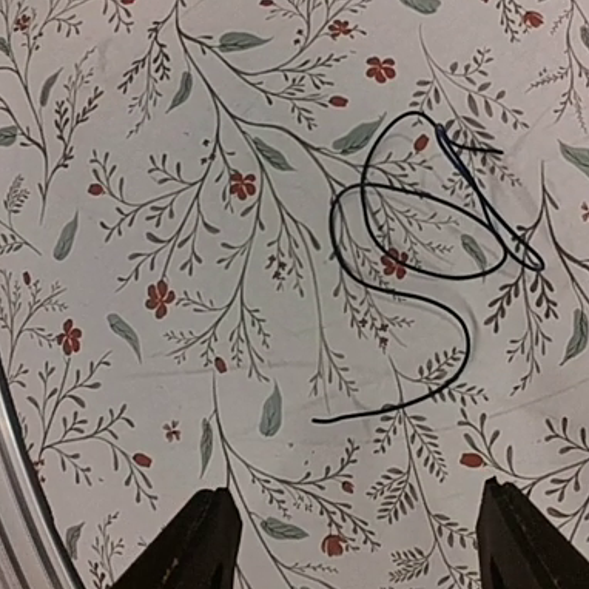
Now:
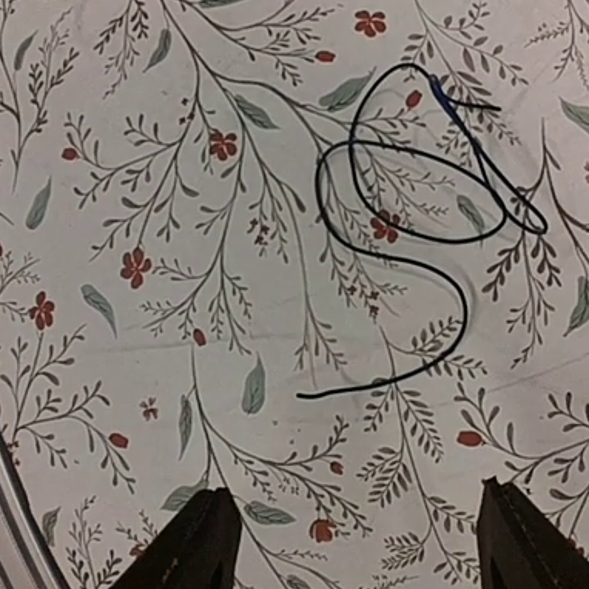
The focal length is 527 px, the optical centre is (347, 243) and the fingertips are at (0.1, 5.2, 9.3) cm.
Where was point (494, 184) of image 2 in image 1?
[495, 224]
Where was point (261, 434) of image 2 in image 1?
[277, 455]
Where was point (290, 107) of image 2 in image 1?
[306, 150]
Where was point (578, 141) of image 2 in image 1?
[576, 181]
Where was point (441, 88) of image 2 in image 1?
[446, 134]
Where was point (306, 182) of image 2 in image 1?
[320, 222]
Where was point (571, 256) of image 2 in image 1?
[567, 290]
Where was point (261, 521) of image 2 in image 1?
[276, 537]
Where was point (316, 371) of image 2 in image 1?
[330, 397]
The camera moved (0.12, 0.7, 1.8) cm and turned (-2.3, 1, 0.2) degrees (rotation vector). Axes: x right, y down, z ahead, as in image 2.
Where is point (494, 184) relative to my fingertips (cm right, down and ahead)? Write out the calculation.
Match in image 1: (495, 224)
Lens distortion: too large to triangulate
Depth ≈ 23.2 cm
Right of the camera ≈ 6.7 cm
Down from the camera ≈ -2.7 cm
Offset = (right, down, depth) − fingertips = (6.7, -2.7, 23.2) − (0.1, 5.2, 9.3) = (6.6, -7.9, 13.9) cm
Between the fingers? no
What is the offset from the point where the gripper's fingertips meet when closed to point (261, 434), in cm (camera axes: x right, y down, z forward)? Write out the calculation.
Match in image 1: (277, 455)
Lens distortion: too large to triangulate
Depth ≈ 22.7 cm
Right of the camera ≈ -3.9 cm
Down from the camera ≈ 8.7 cm
Offset = (right, down, depth) − fingertips = (-3.9, 8.7, 22.7) − (0.1, 5.2, 9.3) = (-4.0, 3.5, 13.4) cm
Between the fingers? no
